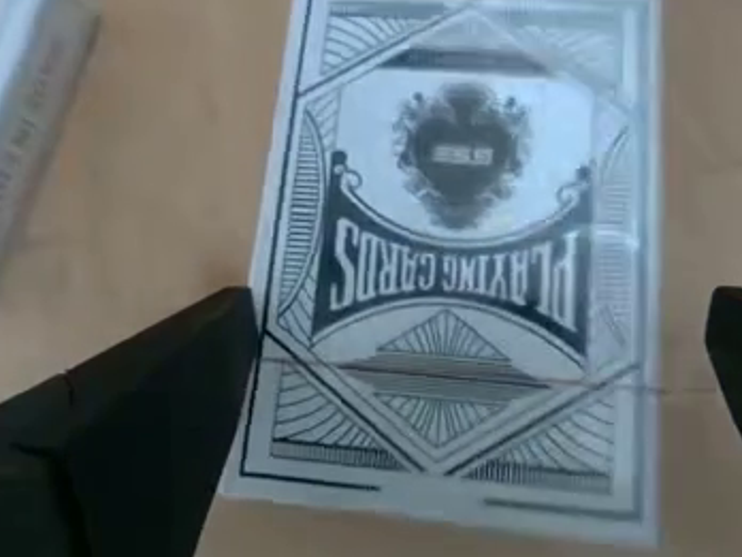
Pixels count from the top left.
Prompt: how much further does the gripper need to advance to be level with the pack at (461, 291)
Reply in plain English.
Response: Still 6 millimetres.

